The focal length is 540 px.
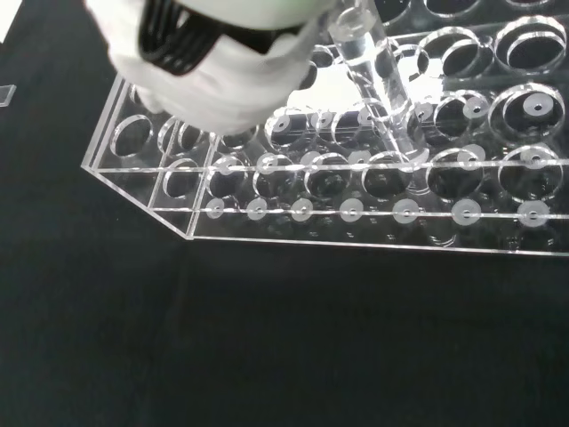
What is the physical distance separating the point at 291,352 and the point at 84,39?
28.1 cm

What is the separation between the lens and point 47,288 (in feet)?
0.965

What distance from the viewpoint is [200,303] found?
9.87 inches

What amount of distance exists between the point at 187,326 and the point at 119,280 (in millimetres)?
51

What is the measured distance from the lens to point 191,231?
0.885 feet

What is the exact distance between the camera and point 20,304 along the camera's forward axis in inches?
11.72

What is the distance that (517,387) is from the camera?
0.185 m

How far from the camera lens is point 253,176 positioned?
0.260m

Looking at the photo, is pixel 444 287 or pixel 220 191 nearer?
pixel 444 287

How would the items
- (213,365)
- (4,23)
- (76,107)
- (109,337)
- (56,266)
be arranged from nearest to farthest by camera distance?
(213,365) < (109,337) < (56,266) < (76,107) < (4,23)

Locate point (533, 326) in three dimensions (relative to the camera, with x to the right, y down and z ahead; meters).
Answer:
(0.086, 0.039, 0.191)

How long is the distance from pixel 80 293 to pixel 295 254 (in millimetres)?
121

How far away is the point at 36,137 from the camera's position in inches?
14.10

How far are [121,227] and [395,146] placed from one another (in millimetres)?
160

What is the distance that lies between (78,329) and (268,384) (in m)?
0.111

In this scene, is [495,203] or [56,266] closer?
[495,203]

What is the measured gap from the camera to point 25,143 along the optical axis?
361mm

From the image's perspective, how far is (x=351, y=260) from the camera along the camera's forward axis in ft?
0.754

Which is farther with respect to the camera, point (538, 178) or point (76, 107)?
point (76, 107)

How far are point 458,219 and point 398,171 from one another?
0.110ft

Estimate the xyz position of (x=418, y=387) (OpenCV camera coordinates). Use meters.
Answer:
(0.047, 0.063, 0.198)

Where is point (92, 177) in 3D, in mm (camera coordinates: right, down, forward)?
(-114, -21, 319)

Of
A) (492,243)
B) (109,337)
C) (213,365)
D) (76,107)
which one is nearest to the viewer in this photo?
(492,243)
